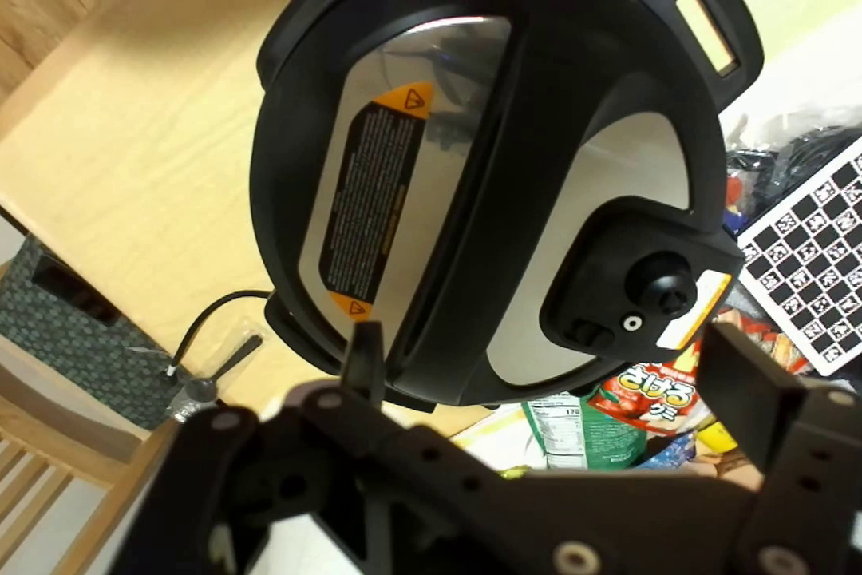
Input: 2.2 cm wide hole, the label near [387, 124] pass or not
Format: JSON
Output: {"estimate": false}
Input: Based on this photo, what's the distance between the handle near [728, 25] and the label near [387, 124] in centimetres? Format: JSON
Output: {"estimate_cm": 17.8}
